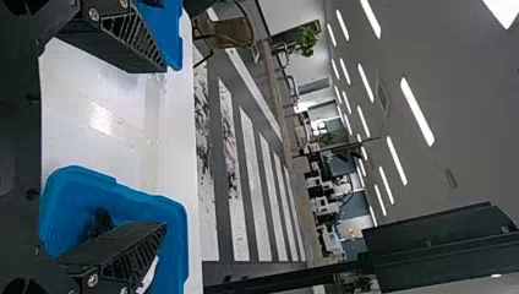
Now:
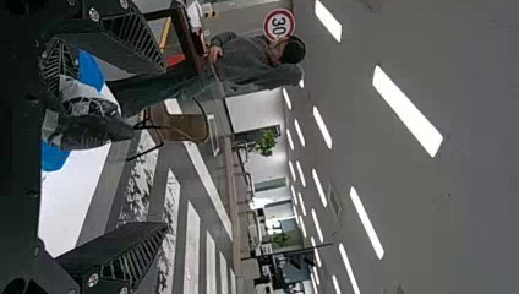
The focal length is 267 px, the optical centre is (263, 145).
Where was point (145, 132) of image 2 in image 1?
[192, 46]
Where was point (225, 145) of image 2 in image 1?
[264, 49]
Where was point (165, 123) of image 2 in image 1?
[211, 31]
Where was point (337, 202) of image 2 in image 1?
[385, 96]
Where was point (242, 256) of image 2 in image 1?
[293, 154]
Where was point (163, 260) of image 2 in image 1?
[229, 158]
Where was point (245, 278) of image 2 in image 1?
[297, 173]
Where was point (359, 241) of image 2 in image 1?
[407, 132]
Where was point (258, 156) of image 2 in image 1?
[300, 57]
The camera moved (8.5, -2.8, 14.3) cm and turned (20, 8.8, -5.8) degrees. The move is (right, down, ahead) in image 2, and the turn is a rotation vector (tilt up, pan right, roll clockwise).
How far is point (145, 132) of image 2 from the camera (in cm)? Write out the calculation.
In image 1: (192, 46)
Lens distortion: small
With the camera's turn undone = (192, 46) rotated by (-20, -8.8, 5.8) degrees = (158, 133)
Disparity in x = 158 - 145 = 13 px
Pixels from centre = 158 - 263 = -105 px
Depth = (focal length · move right - pixels from centre · move ahead) / disparity = (267 · 8.5 - (-105) · 14.3) / 13 = (2269.5 - (-1501.5)) / 13 = 3771 / 13 = 290.1 cm
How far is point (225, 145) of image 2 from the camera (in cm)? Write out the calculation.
In image 1: (264, 49)
Lens distortion: small
With the camera's turn undone = (264, 49) rotated by (-20, -8.8, 5.8) degrees = (228, 144)
Disparity in x = 228 - 225 = 3 px, too small to triangulate
Estimated depth ≈ 839.6 cm
